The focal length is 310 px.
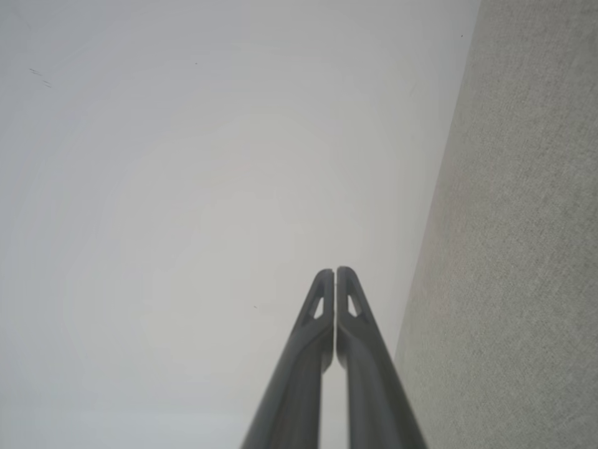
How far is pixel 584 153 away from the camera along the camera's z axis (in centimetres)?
14.5

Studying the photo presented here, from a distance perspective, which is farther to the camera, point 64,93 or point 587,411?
point 64,93

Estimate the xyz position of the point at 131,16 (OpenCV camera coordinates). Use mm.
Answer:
(-235, -292, 441)

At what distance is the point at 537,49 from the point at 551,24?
17 millimetres

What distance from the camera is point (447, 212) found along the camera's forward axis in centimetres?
33.5

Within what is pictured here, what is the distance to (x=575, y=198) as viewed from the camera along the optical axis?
0.151 meters

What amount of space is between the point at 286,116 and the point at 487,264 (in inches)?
14.36

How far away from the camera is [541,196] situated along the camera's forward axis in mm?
178

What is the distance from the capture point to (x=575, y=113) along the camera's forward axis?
0.498 feet

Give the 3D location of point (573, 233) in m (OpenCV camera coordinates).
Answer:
(0.150, 0.005, 0.151)

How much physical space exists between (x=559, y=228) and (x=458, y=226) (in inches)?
5.49

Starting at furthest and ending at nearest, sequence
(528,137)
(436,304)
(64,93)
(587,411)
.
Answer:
(64,93), (436,304), (528,137), (587,411)

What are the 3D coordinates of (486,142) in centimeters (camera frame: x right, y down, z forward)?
(16.5, -7.2, 25.3)

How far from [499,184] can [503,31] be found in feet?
0.435

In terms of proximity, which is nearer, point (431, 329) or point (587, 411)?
point (587, 411)

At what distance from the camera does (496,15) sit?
255 millimetres

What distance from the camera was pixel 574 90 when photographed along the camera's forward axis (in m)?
0.154

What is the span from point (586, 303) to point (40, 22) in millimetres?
682

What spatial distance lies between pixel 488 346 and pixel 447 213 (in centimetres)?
15.3

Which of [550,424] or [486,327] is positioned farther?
[486,327]

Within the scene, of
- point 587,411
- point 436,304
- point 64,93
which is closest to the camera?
point 587,411

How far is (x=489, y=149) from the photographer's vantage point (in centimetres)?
24.5

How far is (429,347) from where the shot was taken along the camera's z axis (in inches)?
14.46
